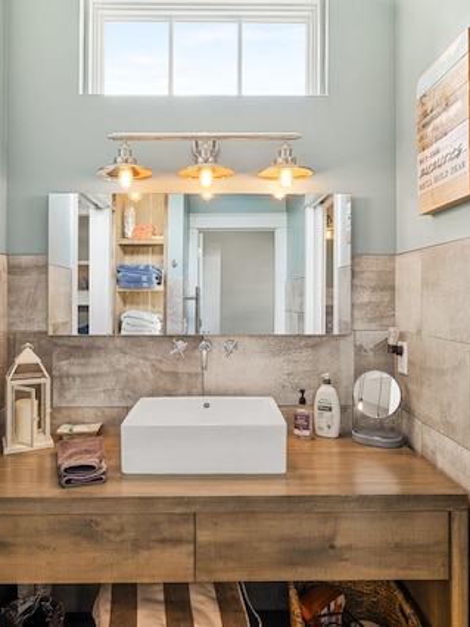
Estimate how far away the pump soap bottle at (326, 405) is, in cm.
194.9
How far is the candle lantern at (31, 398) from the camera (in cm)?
183.0
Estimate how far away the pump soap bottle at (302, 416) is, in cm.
193.3
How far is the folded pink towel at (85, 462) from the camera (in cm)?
147.3
